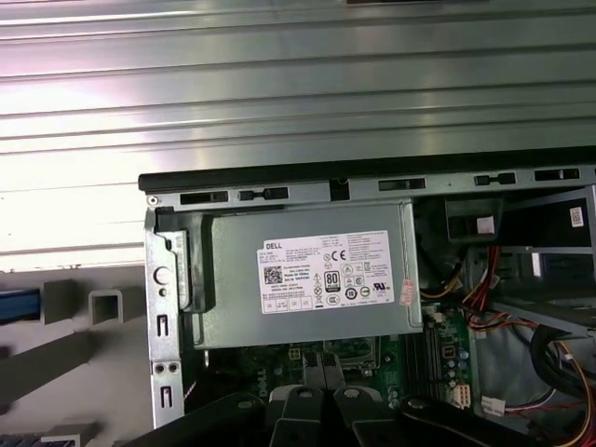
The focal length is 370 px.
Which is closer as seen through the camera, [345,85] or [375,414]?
[375,414]

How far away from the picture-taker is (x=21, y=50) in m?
0.378

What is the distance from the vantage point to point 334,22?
38.6cm

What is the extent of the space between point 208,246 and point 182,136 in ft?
0.679

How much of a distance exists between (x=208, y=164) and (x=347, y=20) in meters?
0.211

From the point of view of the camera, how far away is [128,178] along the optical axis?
0.374 m

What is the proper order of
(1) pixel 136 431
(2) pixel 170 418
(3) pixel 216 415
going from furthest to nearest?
(1) pixel 136 431
(2) pixel 170 418
(3) pixel 216 415

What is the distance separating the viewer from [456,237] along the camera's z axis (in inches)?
8.67

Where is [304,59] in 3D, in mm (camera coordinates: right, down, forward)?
(7, -177, 384)

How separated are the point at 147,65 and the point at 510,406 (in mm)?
502

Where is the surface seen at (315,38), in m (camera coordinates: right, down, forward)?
(0.018, -0.200, 0.385)

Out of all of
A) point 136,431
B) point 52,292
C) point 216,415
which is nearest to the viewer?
point 216,415

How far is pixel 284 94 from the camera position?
0.382 meters

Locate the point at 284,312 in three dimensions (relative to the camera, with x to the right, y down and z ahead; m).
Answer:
(-0.008, 0.049, 0.214)

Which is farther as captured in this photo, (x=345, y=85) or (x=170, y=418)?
(x=345, y=85)

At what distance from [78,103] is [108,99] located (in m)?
0.031

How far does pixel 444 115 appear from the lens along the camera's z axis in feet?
1.262

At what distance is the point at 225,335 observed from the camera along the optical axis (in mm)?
212

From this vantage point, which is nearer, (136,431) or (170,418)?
(170,418)

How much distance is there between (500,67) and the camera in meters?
0.388

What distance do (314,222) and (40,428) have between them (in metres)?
0.352

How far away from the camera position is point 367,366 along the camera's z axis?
348 mm

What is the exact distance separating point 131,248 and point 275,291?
0.726ft
